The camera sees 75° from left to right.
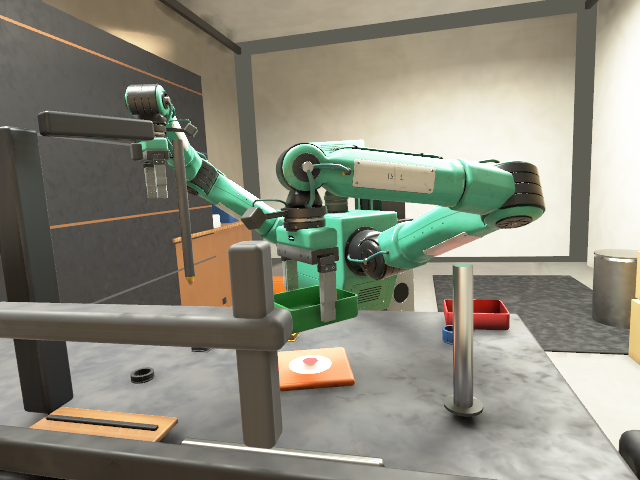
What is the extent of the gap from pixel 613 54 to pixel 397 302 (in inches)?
172.09

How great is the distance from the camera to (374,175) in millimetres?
603

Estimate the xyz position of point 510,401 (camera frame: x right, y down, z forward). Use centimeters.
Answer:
(25.9, 21.9, 56.2)

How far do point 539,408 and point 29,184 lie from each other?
2.372ft

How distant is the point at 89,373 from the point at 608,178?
16.323 ft

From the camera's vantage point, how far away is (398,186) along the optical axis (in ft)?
2.014

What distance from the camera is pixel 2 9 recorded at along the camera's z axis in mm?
1742

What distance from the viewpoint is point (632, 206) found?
380.0cm

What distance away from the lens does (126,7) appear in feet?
11.272

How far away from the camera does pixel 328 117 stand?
588.1cm

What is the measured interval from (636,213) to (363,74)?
3614mm

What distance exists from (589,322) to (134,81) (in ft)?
11.440

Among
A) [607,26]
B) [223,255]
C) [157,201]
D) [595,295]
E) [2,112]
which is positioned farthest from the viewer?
[607,26]

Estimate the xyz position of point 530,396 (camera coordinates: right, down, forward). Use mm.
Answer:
(291, 216, 572)

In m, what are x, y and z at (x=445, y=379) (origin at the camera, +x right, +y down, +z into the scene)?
(0.192, 0.213, 0.632)

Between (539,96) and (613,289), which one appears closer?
(613,289)

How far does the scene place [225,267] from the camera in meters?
3.706

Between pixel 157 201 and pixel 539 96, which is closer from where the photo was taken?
pixel 157 201

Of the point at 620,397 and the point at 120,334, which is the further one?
the point at 620,397

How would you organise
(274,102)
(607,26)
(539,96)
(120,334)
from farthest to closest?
(274,102)
(539,96)
(607,26)
(120,334)

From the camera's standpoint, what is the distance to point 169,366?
2.391 ft

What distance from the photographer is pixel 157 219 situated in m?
2.752

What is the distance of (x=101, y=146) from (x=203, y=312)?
2283 mm
